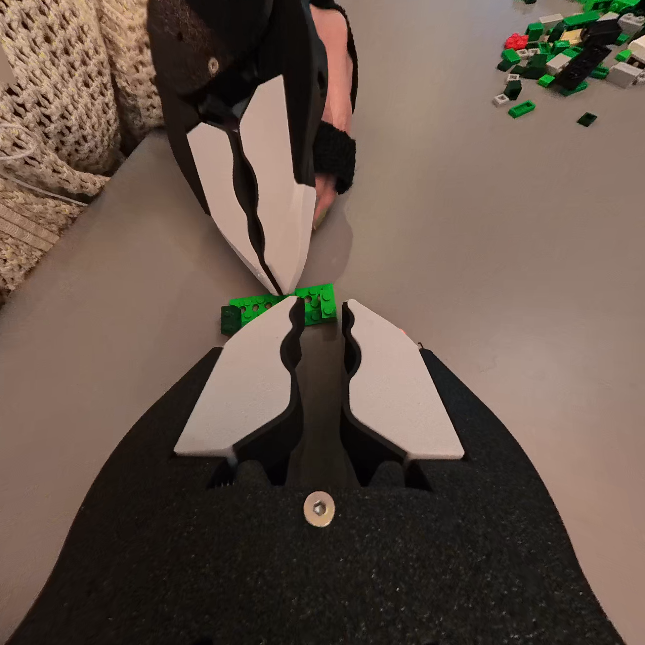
The distance between the lens and the spot at (x=213, y=135) is 0.131 m.
Comparing how far the spot at (x=119, y=418) and the spot at (x=383, y=360) are from the camera, the nearer is the spot at (x=383, y=360).
Measured from the camera, the spot at (x=198, y=366) is 0.086 m away.
